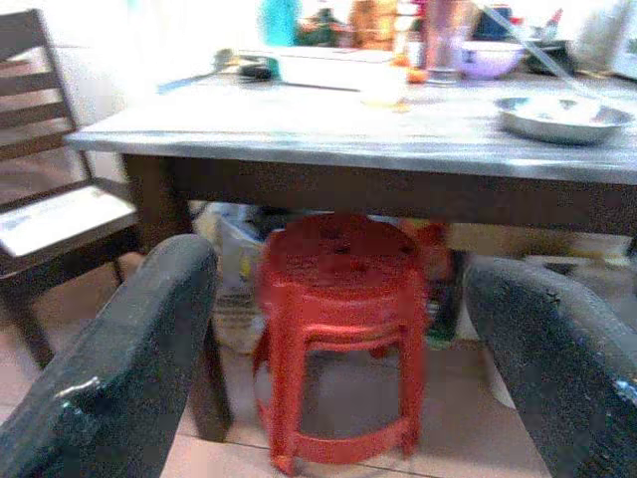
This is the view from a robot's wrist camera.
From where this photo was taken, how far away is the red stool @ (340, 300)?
646 mm
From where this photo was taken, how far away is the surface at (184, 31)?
1012 mm
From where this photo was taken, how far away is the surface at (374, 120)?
566 mm
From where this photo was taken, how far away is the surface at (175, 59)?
1043 mm
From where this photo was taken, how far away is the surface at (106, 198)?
1025 mm
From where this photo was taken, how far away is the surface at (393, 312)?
687 mm
